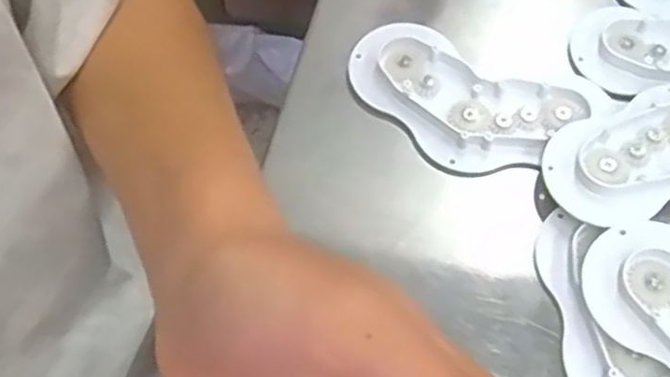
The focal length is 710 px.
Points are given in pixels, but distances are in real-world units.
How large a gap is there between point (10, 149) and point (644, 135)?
293 millimetres

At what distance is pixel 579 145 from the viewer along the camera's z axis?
0.36 meters

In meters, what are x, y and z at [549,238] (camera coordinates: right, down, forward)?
(0.110, 0.025, 0.357)

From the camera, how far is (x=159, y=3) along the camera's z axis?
0.34 m

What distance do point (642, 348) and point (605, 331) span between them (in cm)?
1.7

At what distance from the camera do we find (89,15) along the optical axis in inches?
12.37

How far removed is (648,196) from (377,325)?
8.89 inches

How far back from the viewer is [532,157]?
0.37 meters

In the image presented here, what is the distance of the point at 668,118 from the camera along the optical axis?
0.35 metres

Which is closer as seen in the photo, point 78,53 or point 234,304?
point 234,304

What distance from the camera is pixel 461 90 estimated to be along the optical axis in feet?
1.28

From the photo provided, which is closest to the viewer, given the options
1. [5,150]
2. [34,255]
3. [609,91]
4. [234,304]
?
[234,304]

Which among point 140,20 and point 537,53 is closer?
point 140,20

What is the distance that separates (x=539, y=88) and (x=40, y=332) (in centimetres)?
28.1

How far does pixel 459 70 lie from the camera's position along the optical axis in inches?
15.46

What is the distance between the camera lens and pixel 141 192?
9.85 inches

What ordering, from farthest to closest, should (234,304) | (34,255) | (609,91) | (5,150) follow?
1. (609,91)
2. (34,255)
3. (5,150)
4. (234,304)

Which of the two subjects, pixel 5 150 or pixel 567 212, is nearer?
pixel 5 150

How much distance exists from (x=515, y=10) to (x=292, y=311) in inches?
12.25

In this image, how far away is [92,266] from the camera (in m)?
0.37

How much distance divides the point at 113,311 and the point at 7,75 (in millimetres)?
158

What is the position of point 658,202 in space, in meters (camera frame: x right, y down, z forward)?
(0.157, 0.007, 0.334)

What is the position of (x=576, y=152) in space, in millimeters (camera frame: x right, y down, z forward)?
(124, -19, 355)
